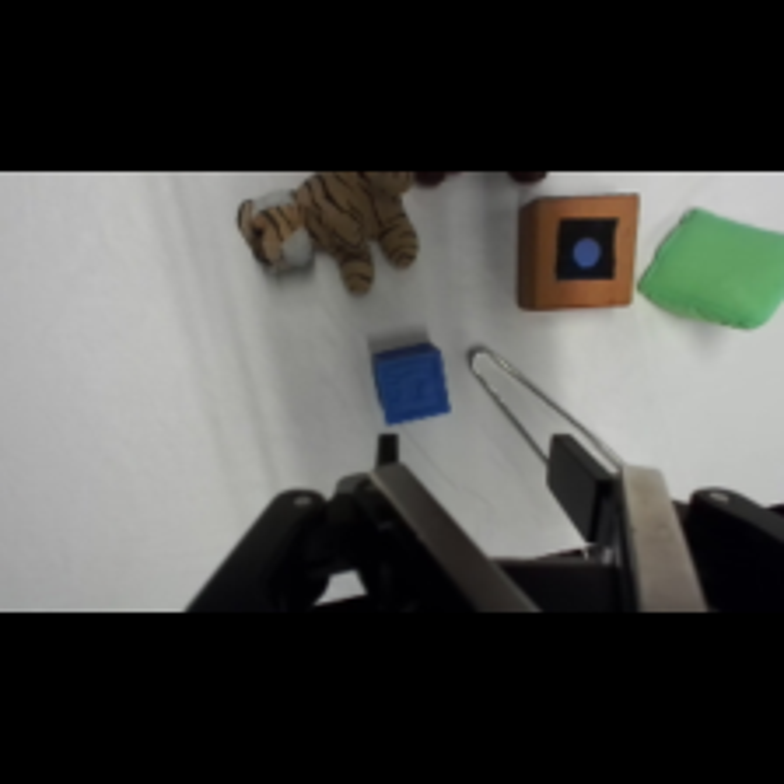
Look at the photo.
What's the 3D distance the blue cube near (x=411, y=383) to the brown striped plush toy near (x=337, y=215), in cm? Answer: 14 cm
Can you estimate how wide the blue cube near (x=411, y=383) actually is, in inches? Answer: 2 in
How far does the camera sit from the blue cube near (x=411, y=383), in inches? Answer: 14 in
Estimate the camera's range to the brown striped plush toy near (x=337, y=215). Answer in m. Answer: 0.31 m
